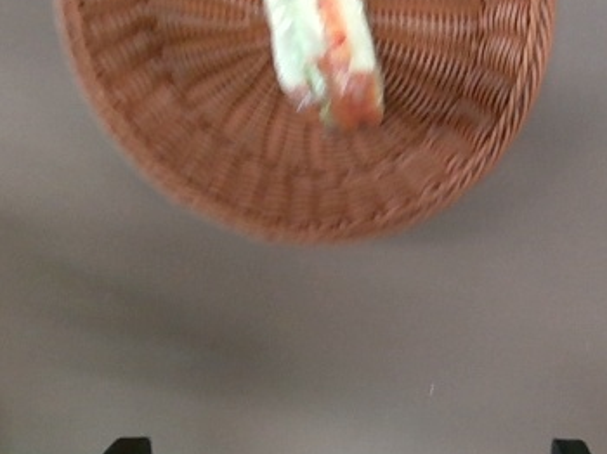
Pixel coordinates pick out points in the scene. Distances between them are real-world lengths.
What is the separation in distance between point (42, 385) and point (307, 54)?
0.42 meters

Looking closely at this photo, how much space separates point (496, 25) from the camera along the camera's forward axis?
1.347ft

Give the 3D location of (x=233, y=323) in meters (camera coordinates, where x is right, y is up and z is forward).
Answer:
(-0.055, -0.078, 0.561)

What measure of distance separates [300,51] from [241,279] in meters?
0.24

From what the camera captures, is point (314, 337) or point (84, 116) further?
point (314, 337)

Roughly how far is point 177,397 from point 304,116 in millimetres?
281

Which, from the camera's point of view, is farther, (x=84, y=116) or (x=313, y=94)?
(x=84, y=116)

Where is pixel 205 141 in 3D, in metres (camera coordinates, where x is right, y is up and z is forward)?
(-0.065, 0.059, 0.477)

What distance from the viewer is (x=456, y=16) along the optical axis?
42.4 centimetres

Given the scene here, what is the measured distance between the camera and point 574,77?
17.13 inches

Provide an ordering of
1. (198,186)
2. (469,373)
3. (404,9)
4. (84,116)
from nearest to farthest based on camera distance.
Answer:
(404,9)
(198,186)
(84,116)
(469,373)

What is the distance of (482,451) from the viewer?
574mm

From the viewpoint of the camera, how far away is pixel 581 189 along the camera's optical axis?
0.47m

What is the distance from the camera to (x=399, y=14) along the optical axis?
43.0 cm

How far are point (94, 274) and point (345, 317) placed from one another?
0.20 metres

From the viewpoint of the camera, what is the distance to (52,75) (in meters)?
0.50

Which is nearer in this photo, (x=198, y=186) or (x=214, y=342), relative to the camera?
(x=198, y=186)

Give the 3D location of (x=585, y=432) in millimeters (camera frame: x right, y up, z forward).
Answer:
(242, -178, 548)

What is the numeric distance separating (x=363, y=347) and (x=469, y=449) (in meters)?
0.14

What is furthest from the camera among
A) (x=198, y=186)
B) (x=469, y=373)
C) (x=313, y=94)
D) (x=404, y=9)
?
(x=469, y=373)

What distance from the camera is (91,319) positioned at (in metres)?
0.58

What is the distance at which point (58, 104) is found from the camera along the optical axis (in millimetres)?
509

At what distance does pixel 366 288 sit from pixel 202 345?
0.489ft
